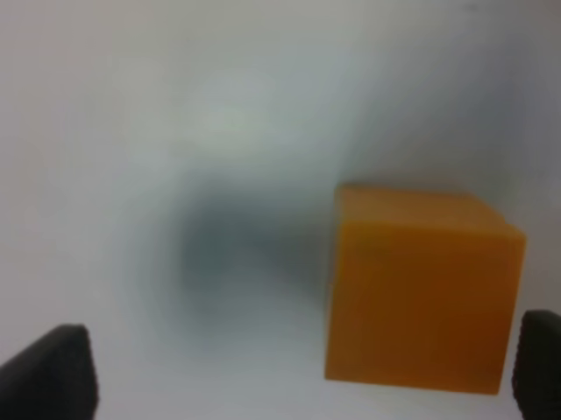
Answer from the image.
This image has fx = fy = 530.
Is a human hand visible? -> No, there isn't one.
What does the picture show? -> A plain orange block sits on a pale grey surface, with dark gripper tips at the lower left and right edges.
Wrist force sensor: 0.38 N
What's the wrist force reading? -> 0.38 N
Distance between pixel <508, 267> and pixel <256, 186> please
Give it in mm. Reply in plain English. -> Somewhere around 73 millimetres.
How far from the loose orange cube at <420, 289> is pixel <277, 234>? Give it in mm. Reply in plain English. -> I get 54 millimetres.
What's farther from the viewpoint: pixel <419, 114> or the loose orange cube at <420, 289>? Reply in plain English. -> That's pixel <419, 114>.
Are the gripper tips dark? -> Yes, they're black.
